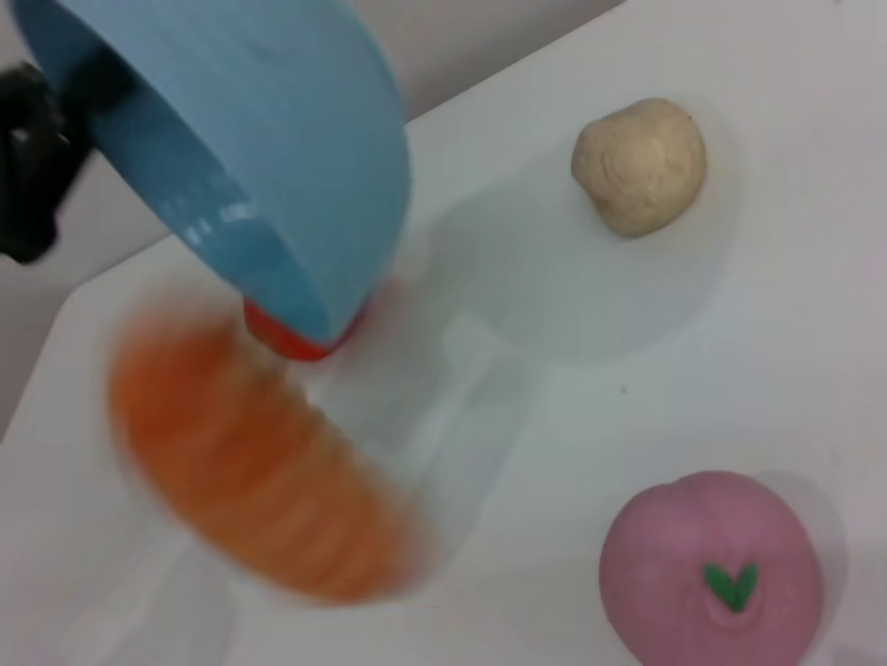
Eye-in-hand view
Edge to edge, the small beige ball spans 54 mm.
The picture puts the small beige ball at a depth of 353 mm.
